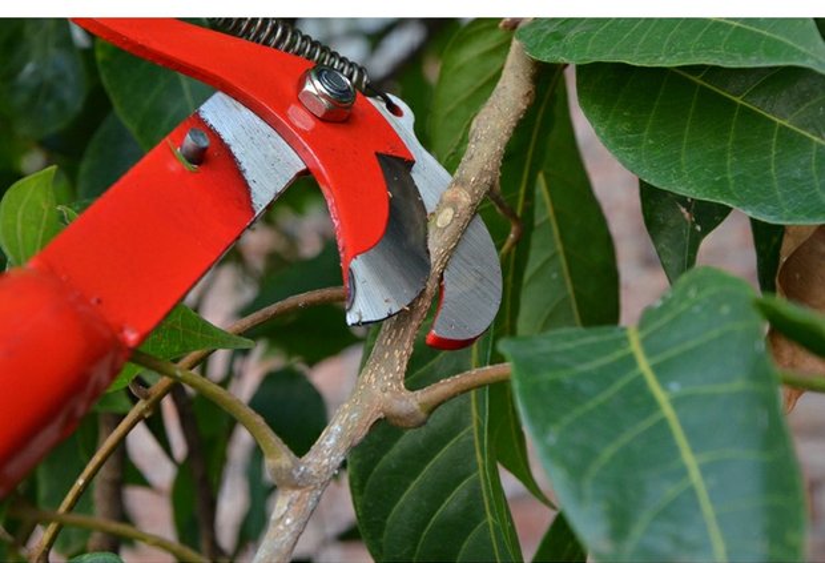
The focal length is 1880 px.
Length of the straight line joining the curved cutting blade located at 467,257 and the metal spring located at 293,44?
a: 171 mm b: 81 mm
b
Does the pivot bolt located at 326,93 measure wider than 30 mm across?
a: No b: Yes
a
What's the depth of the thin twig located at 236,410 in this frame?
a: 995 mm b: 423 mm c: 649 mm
b
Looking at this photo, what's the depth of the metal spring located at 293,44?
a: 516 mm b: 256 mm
a
